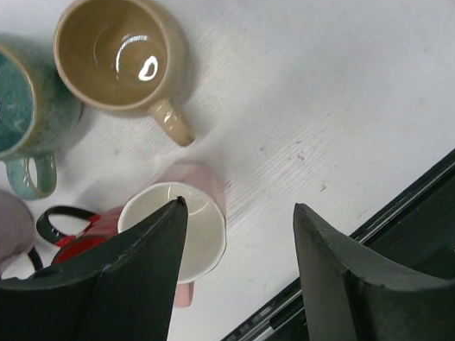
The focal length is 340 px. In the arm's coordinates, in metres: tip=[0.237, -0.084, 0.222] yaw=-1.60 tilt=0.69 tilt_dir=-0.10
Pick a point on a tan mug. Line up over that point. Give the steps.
Tan mug: at (119, 45)
Going straight down, the gripper lands at: (235, 146)
Gap right in the image ≈ -0.108 m
Gap up in the image ≈ 0.097 m
Image right, in the arm's axes = (cos(yaw), sin(yaw)) = (cos(-1.60), sin(-1.60)) = (-0.029, -1.000)
Image up, in the arm's axes = (-sin(yaw), cos(yaw)) = (1.000, -0.029)
Move = gap right · image right + gap up · image up = -0.108 · (-0.029, -1.000) + 0.097 · (1.000, -0.029) = (0.100, 0.105) m
Target = tip + move = (0.237, -0.084) + (0.100, 0.105) = (0.337, 0.021) m
Distance to move = √(0.100² + 0.105²) = 0.145 m
Already lined up (within 0.02 m)? 0.145 ≥ 0.02, so no
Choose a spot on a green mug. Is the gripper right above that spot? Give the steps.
Green mug: at (8, 119)
Going straight down, the gripper lands at: (235, 146)
Gap right in the image ≈ -0.221 m
Gap up in the image ≈ 0.029 m
Image right, in the arm's axes = (cos(yaw), sin(yaw)) = (cos(-1.60), sin(-1.60)) = (-0.029, -1.000)
Image up, in the arm's axes = (-sin(yaw), cos(yaw)) = (1.000, -0.029)
Move = gap right · image right + gap up · image up = -0.221 · (-0.029, -1.000) + 0.029 · (1.000, -0.029) = (0.035, 0.220) m
Target = tip + move = (0.237, -0.084) + (0.035, 0.220) = (0.272, 0.136) m
Distance to move = √(0.035² + 0.220²) = 0.223 m
Lined up (within 0.02 m)? 0.223 ≥ 0.02, so no
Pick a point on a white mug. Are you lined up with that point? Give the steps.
White mug: at (192, 181)
Going straight down, the gripper lands at: (235, 146)
Gap right in the image ≈ -0.035 m
Gap up in the image ≈ -0.018 m
Image right, in the arm's axes = (cos(yaw), sin(yaw)) = (cos(-1.60), sin(-1.60)) = (-0.029, -1.000)
Image up, in the arm's axes = (-sin(yaw), cos(yaw)) = (1.000, -0.029)
Move = gap right · image right + gap up · image up = -0.035 · (-0.029, -1.000) + (-0.018) · (1.000, -0.029) = (-0.017, 0.036) m
Target = tip + move = (0.237, -0.084) + (-0.017, 0.036) = (0.220, -0.048) m
Distance to move = √((-0.017)² + 0.036²) = 0.040 m
Lined up (within 0.02 m)? 0.040 ≥ 0.02, so no
